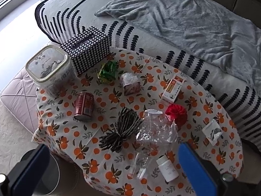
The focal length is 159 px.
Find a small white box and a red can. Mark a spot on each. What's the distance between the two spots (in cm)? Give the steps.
Small white box: pixel (172, 89), depth ≈ 54.7 cm
Red can: pixel (84, 106), depth ≈ 52.1 cm
Difference across the image ≈ 31.8 cm
Depth difference = 54.7 - 52.1 = 2.6 cm
Straight-line distance = √(difference across the image² + depth difference²) = √(31.8² + 2.6²) = 31.9 cm
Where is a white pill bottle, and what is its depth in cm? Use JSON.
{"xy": [167, 168], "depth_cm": 43.2}
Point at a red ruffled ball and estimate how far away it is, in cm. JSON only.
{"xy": [176, 114], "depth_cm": 47.1}
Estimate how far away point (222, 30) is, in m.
0.707
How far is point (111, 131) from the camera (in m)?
0.500
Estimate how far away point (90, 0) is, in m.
0.886
